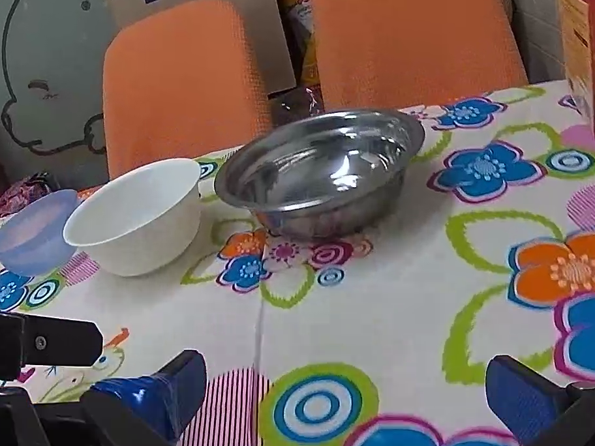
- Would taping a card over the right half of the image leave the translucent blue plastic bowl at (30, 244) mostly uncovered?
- Yes.
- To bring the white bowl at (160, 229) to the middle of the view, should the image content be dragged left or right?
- Right.
